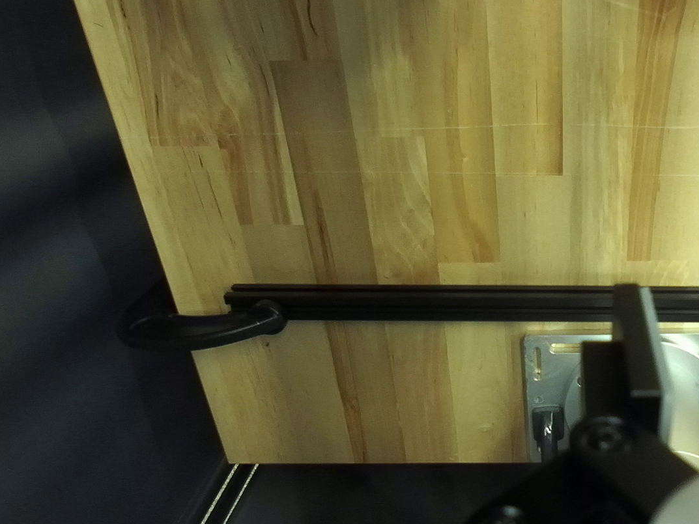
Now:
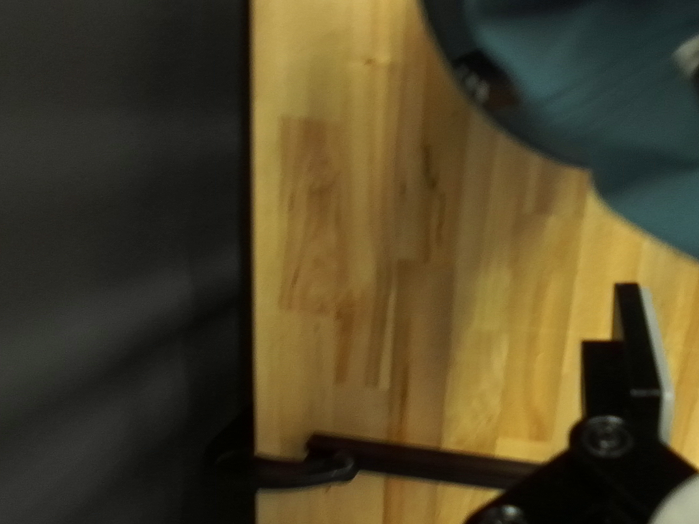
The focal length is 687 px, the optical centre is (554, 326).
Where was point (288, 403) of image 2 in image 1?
[196, 254]
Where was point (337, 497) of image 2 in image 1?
[279, 351]
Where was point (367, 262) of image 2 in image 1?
[235, 70]
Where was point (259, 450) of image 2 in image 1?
[182, 310]
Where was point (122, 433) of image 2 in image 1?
[26, 313]
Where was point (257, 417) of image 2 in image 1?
[168, 274]
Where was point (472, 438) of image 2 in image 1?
[410, 268]
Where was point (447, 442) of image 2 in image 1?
[383, 277]
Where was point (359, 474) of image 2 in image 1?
[290, 323]
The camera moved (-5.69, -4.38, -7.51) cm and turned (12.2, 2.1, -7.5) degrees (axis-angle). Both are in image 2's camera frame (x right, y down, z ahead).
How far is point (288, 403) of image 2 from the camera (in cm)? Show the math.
Same point in image 1: (196, 254)
Lens distortion: small
With the camera's turn undone = (196, 254) rotated by (-12.2, -2.1, 7.5) degrees = (169, 352)
Disparity in x = 169 - 288 = -119 px
Pixels from centre = 169 - 554 = -385 px
Depth = (focal length * move right - pixels from centre * move ahead) / disparity = (687 * (-5.69) - (-385) * (-7.51)) / (-119) = (-3909.03 - 2891.35) / (-119) = -6800.38 / (-119) = 57.1 cm
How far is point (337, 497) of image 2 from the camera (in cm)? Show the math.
Same point in image 1: (279, 351)
Lens distortion: small
With the camera's turn undone = (279, 351) rotated by (-12.2, -2.1, 7.5) degrees = (231, 462)
Disparity in x = 231 - 337 = -106 px
Pixels from centre = 231 - 554 = -323 px
Depth = (focal length * move right - pixels from centre * move ahead) / disparity = (687 * (-5.69) - (-323) * (-7.51)) / (-106) = (-3909.03 - 2425.73) / (-106) = -6334.76 / (-106) = 59.8 cm
